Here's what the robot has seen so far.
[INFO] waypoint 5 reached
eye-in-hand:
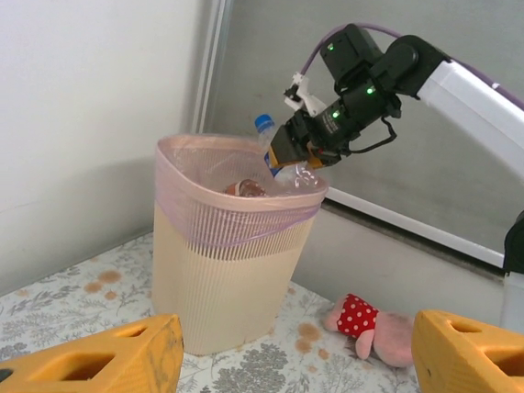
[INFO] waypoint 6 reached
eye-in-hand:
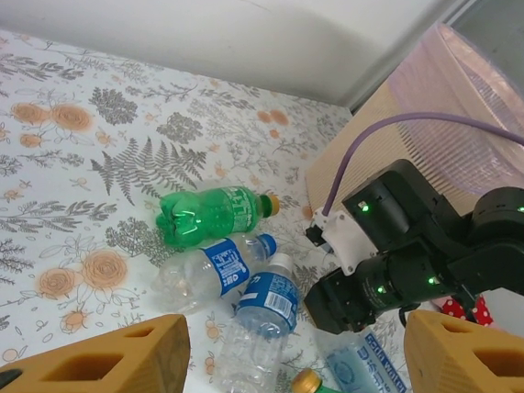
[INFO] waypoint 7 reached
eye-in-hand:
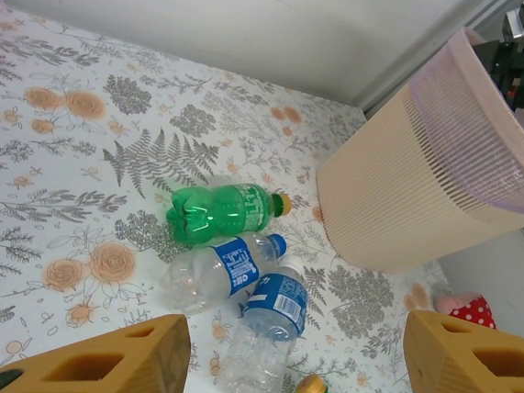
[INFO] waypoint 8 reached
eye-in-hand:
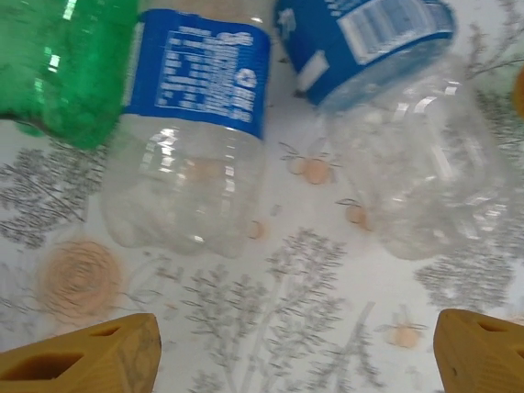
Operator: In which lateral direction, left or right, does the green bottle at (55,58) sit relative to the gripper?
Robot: left
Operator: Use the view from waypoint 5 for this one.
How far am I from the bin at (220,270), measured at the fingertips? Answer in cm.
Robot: about 43.1 cm
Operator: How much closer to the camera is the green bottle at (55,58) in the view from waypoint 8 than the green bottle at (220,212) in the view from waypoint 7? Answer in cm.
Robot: 25.7 cm
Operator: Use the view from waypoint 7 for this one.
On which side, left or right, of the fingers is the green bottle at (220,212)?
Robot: left
